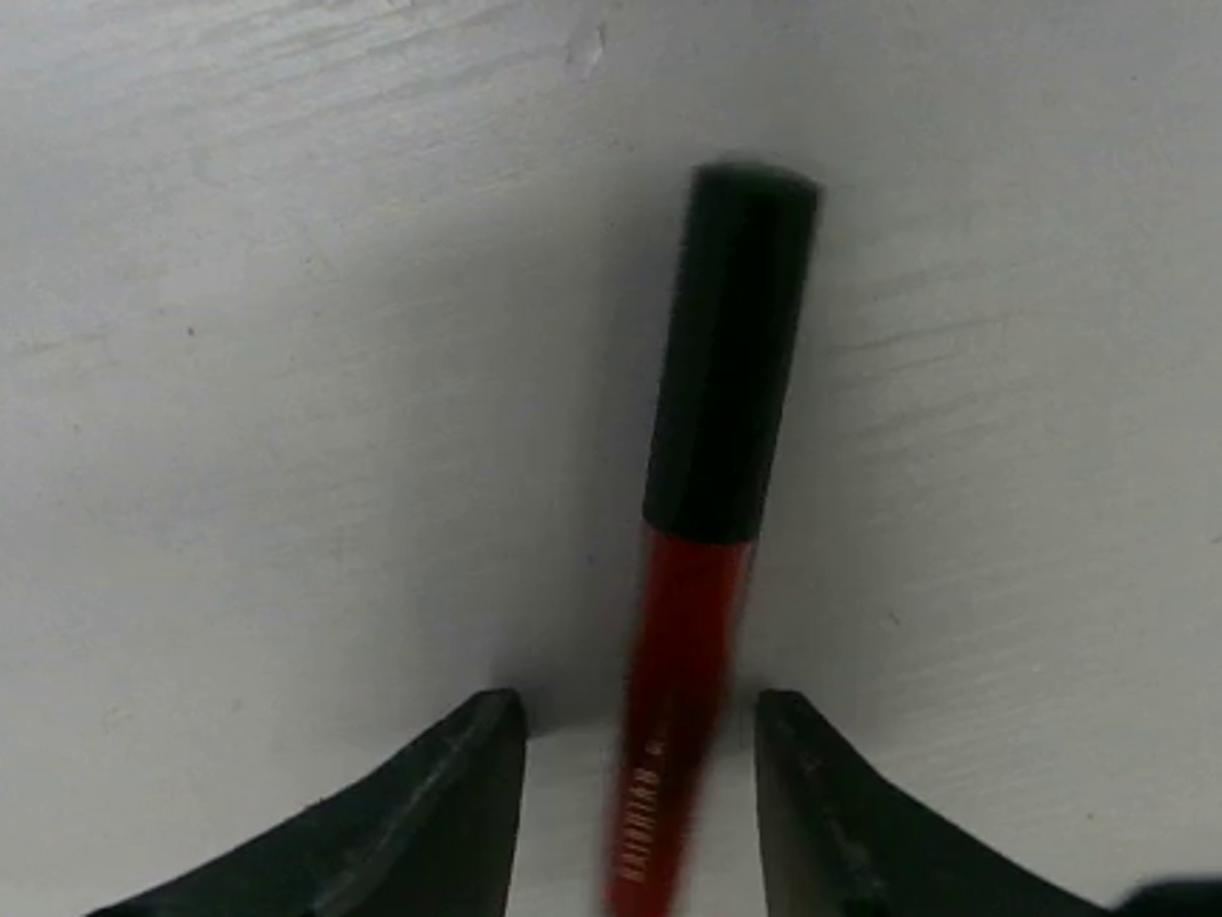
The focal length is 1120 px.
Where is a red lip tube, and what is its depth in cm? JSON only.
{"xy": [752, 221], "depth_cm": 11.1}
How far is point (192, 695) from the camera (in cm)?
14.7
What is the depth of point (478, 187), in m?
0.115
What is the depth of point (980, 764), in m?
0.156
